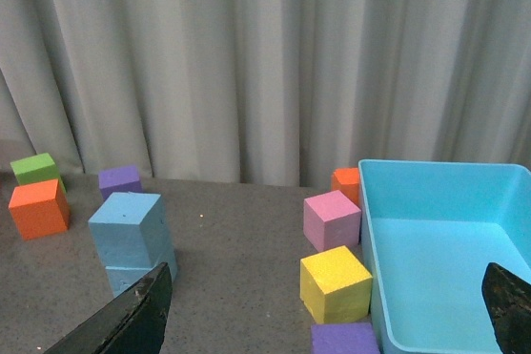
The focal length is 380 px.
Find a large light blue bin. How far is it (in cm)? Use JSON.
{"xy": [439, 220], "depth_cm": 60.0}
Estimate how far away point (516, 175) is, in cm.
54.8
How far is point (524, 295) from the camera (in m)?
0.084
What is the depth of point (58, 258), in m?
0.528
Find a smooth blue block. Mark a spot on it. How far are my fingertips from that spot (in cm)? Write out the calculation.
Where the fingertips would meet: at (318, 273), depth ≈ 10.0 cm
Smooth blue block: at (130, 230), depth ≈ 39.0 cm
Forward = object depth − fingertip depth = 39.0 − 10.0 = 29.0 cm
Right of the fingertips ≈ -17.1 cm
Down from the fingertips ≈ 2.1 cm
Straight-line distance = √(forward² + right² + down²) = √(29.0² + (-17.1)² + 2.1²) = 33.7 cm
